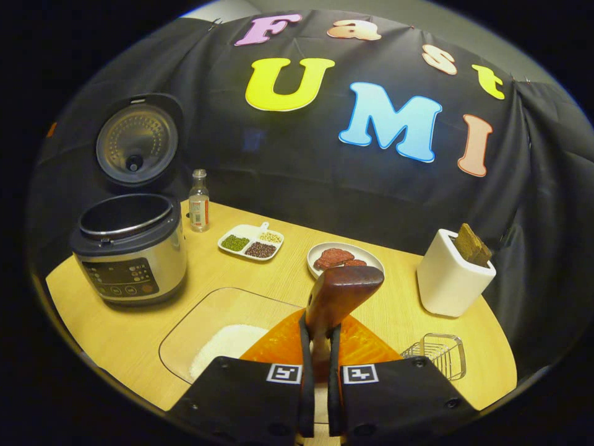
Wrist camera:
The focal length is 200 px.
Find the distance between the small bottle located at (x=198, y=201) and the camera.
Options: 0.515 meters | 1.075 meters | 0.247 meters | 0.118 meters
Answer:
0.515 meters
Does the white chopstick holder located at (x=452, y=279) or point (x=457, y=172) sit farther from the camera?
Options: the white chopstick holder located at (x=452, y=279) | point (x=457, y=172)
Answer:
point (x=457, y=172)
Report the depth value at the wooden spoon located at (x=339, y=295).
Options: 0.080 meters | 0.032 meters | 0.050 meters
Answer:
0.080 meters
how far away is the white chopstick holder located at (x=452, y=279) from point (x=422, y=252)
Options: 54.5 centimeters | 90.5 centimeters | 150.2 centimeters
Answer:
54.5 centimeters
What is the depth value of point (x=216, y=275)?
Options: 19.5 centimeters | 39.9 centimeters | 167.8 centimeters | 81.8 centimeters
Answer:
39.9 centimeters
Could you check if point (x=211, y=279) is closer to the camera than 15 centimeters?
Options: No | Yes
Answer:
No
